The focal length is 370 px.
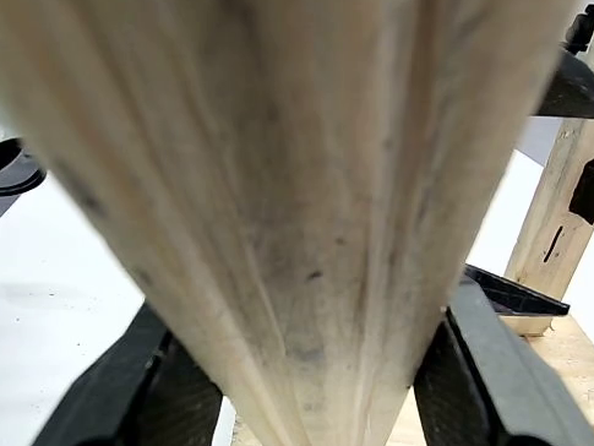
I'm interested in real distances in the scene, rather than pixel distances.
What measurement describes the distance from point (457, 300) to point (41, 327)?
0.30m

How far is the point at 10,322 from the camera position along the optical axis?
0.895 feet

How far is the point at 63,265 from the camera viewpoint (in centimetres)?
32.6

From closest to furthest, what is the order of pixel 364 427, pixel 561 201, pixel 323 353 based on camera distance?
pixel 323 353 < pixel 364 427 < pixel 561 201

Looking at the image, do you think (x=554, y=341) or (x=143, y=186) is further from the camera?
(x=554, y=341)

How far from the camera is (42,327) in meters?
0.27

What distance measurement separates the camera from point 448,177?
4.4cm

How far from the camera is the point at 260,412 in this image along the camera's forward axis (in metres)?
0.08

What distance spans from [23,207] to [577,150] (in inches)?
19.17

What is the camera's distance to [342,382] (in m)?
0.07

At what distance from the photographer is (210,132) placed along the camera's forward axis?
0.128 feet

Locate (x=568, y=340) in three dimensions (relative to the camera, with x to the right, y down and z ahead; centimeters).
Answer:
(20.5, 8.8, 26.9)

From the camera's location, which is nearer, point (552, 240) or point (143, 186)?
point (143, 186)

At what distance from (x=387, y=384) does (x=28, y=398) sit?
0.25m

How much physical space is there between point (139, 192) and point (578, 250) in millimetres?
258

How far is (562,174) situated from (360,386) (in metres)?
0.20

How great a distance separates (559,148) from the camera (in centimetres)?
20.4

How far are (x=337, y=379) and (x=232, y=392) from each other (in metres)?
0.02

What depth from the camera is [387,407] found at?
80 millimetres

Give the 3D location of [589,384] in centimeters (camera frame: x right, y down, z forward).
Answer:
(19.4, 10.7, 23.4)

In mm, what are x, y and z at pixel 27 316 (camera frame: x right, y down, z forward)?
(-199, 70, 277)

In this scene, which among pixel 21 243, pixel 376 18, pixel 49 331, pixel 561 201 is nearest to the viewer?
pixel 376 18

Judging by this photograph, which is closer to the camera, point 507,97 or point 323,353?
point 507,97
